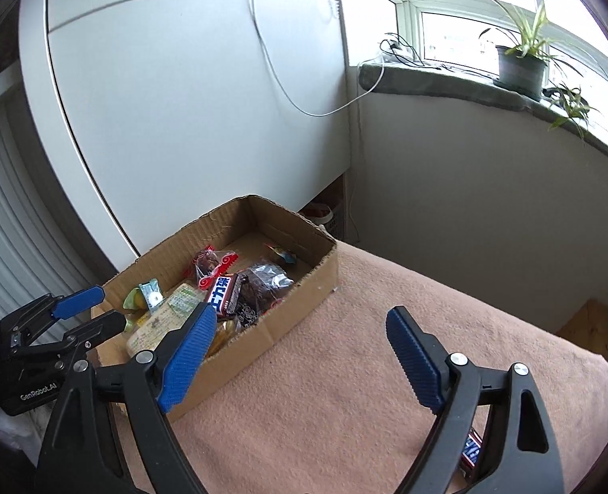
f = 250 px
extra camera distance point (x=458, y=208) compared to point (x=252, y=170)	13.8 cm
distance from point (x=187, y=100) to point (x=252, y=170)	18.4 cm
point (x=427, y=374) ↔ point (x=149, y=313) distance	26.7 cm
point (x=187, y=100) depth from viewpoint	27.6 cm
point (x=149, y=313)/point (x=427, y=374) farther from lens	point (x=149, y=313)
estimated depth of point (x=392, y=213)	73.7 cm
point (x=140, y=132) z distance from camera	24.2 cm
